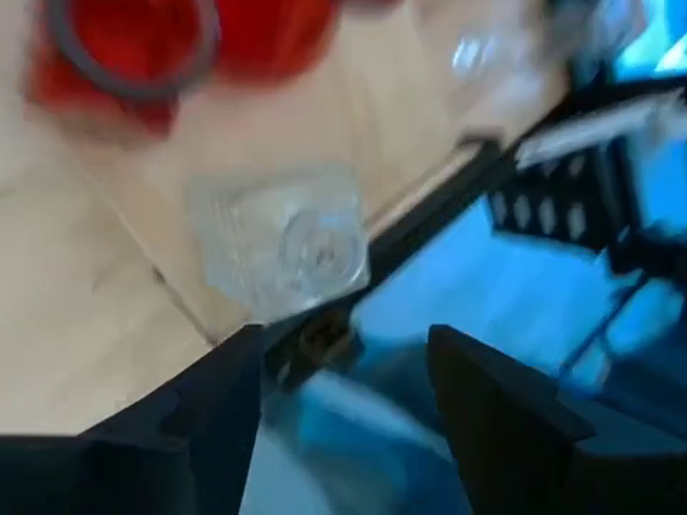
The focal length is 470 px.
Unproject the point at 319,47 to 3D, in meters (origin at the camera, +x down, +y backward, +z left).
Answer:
(-0.099, -0.218, 0.012)

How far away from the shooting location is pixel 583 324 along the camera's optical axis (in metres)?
2.313

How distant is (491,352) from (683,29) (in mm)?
722

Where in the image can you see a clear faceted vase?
(279, 251)

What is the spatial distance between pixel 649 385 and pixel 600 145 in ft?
7.388

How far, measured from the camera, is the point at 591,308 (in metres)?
2.322

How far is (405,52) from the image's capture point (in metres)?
0.262

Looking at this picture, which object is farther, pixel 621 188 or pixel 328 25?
pixel 621 188

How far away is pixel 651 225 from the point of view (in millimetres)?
690

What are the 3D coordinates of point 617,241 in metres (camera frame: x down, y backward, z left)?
(-0.022, -0.672, -0.376)

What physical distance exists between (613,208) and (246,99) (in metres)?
0.579

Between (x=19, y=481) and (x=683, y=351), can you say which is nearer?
(x=19, y=481)

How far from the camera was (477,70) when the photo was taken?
1.596ft

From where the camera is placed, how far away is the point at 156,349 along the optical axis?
0.368 meters

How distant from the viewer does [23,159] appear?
0.289 m

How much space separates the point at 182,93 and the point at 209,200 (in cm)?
5.6

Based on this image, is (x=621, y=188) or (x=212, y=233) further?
(x=621, y=188)

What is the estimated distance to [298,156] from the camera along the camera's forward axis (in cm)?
23.9
